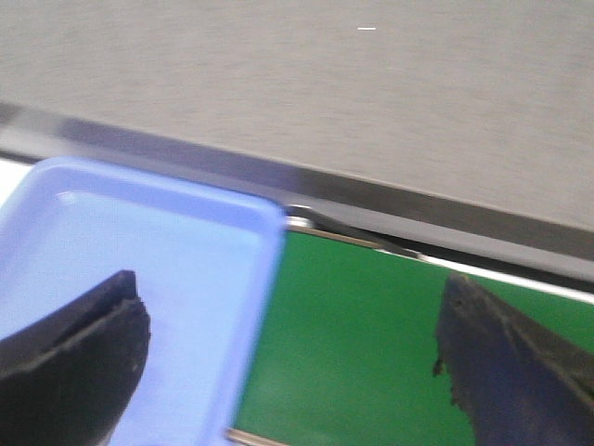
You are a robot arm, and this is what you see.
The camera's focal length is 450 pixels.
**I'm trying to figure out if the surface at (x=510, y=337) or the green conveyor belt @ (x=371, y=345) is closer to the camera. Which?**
the surface at (x=510, y=337)

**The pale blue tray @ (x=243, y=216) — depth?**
roughly 0.444 m

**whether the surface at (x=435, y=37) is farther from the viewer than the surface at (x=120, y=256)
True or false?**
true

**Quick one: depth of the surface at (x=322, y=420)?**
roughly 0.289 m

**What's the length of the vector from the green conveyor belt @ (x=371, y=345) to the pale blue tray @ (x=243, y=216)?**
roughly 0.184 m

